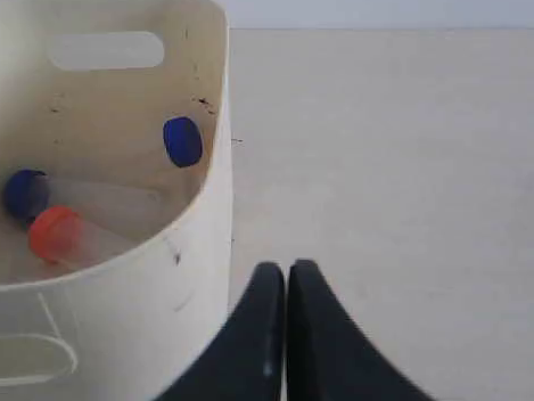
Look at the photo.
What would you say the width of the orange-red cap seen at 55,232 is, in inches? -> Roughly 1.4 inches.
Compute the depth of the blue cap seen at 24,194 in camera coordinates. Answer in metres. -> The blue cap seen at 24,194 sits about 0.390 metres away.
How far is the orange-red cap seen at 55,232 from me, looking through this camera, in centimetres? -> Depth: 36.0 centimetres.
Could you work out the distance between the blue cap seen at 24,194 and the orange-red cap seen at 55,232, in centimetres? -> Straight line: 5.1 centimetres.
